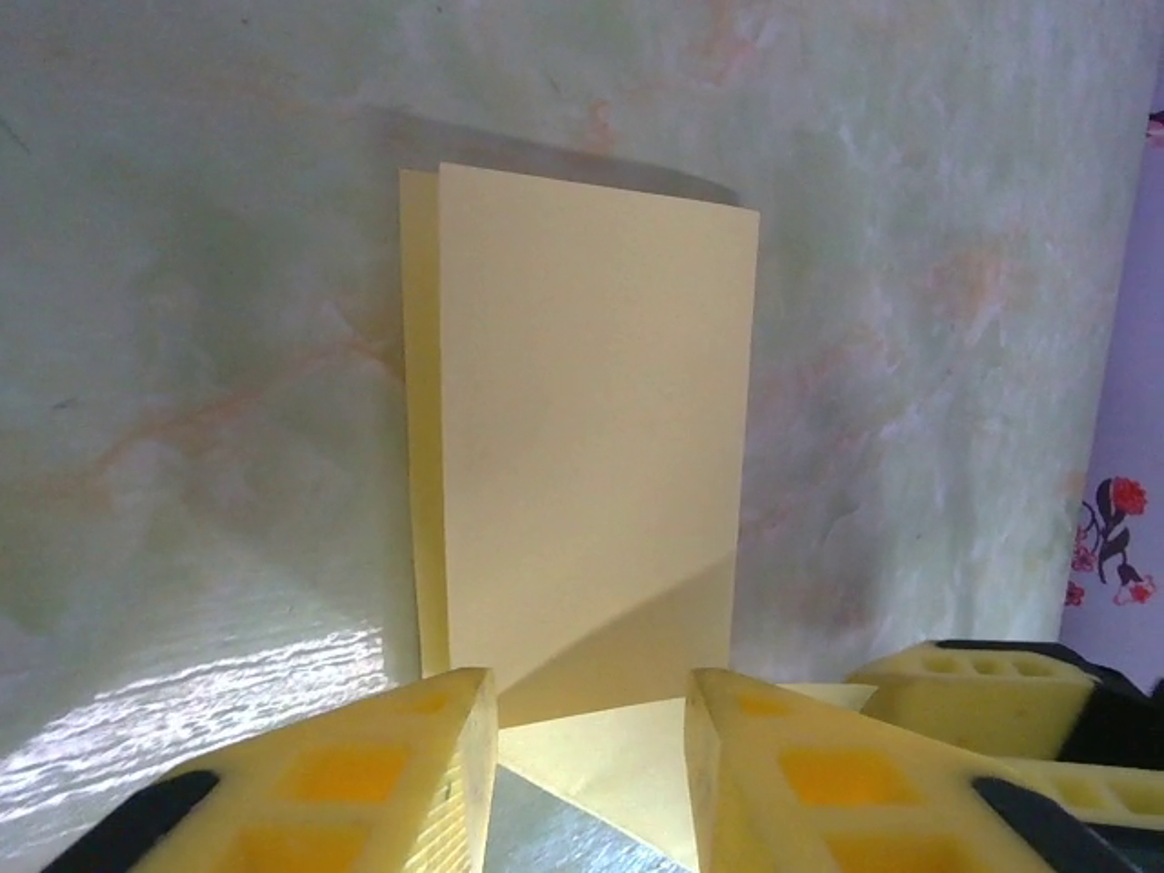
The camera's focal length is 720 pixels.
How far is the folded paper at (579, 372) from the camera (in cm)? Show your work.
Real size ≈ 11.2 cm
Edge pixels: (579, 184), (579, 713)
Size in pixels = 713 − 184 = 529 px
Distance = focal length × real size / size in pixels = 720 × 11.2 / 529 = 15.2 cm
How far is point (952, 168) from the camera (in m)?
0.276
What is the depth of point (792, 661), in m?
0.242
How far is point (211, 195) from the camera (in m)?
0.097
